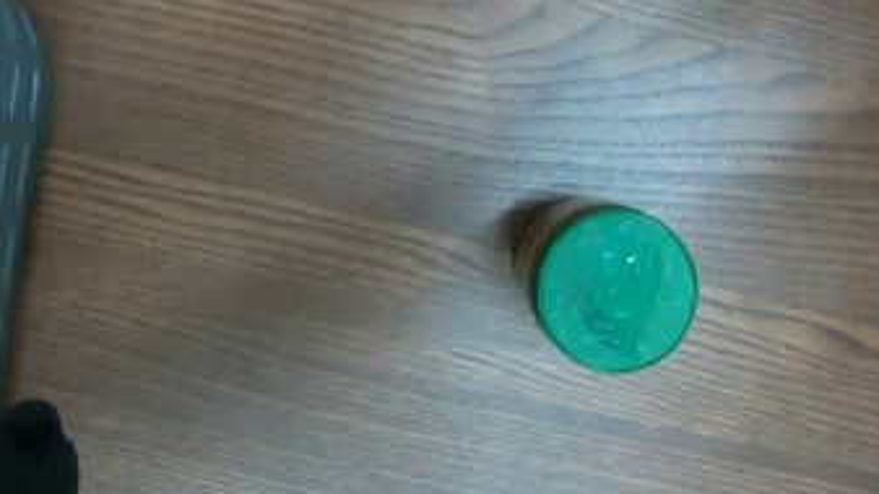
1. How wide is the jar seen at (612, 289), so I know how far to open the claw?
It's about 2.6 inches across.
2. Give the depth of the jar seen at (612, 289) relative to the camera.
Somewhere near 13.1 inches.
